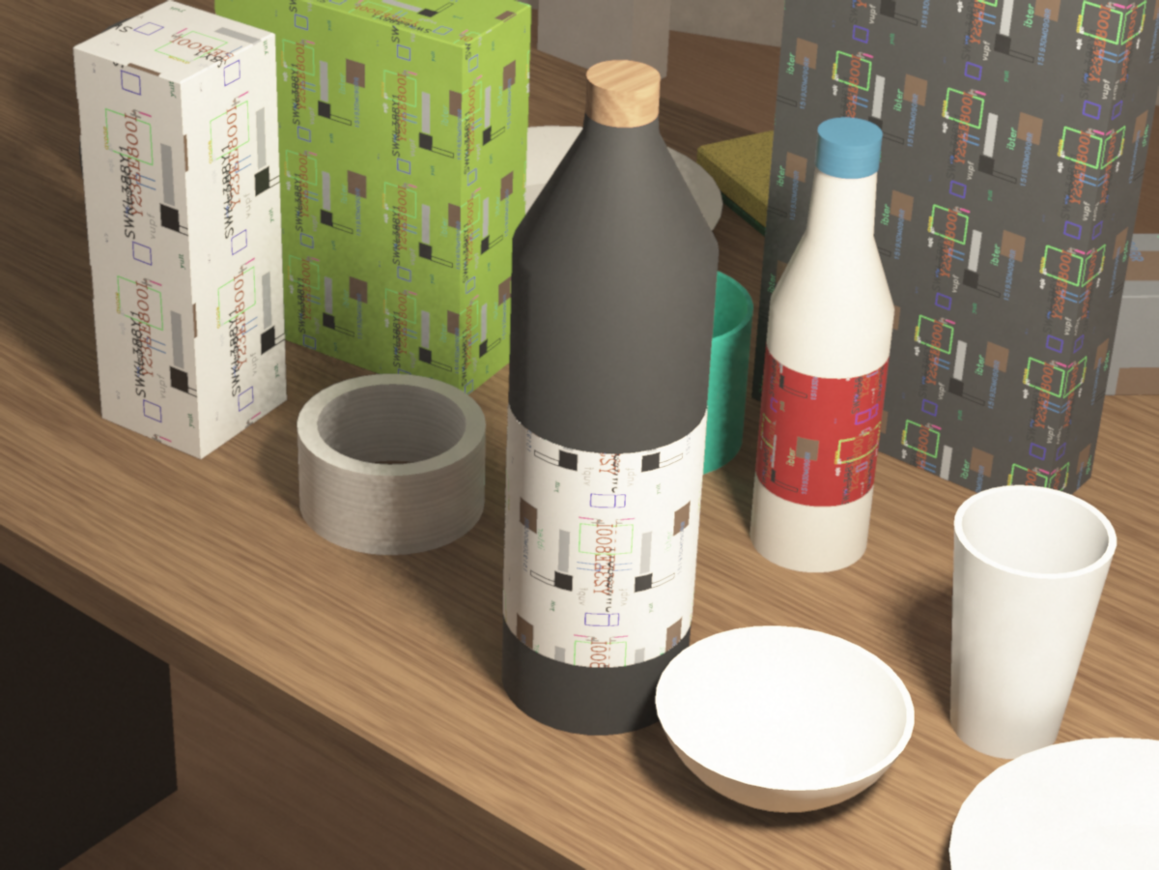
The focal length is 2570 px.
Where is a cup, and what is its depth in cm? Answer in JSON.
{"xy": [1022, 613], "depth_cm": 112.1}
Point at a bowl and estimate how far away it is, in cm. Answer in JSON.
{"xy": [783, 716], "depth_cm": 118.8}
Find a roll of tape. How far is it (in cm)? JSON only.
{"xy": [391, 493], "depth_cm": 127.2}
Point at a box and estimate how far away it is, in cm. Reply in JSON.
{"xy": [400, 177], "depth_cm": 136.0}
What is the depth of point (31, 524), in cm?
130.4
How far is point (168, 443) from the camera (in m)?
1.367
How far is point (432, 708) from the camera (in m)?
1.192
